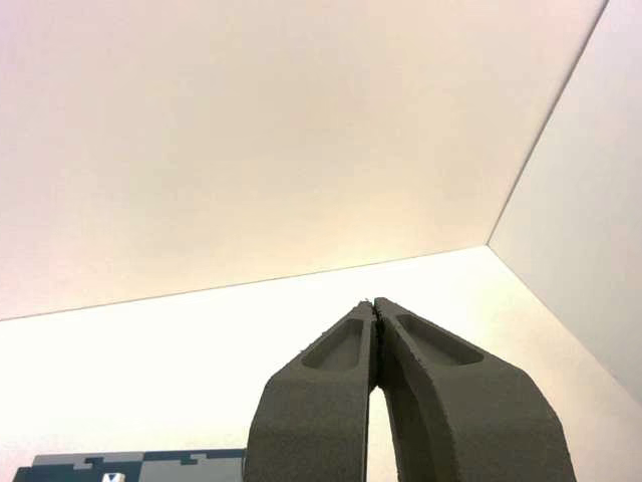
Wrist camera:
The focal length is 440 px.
[INFO] pixel (x=225, y=337) camera range (mm): 683
[INFO] pixel (x=21, y=28) z-depth (mm): 435
[INFO] depth to pixel (x=618, y=118) (mm): 693
[INFO] depth offset pixel (x=600, y=167) relative to pixel (x=145, y=157) (mm): 169
[INFO] measured depth of pixel (x=71, y=367) (mm): 605
[INFO] pixel (x=17, y=373) depth value (mm): 586
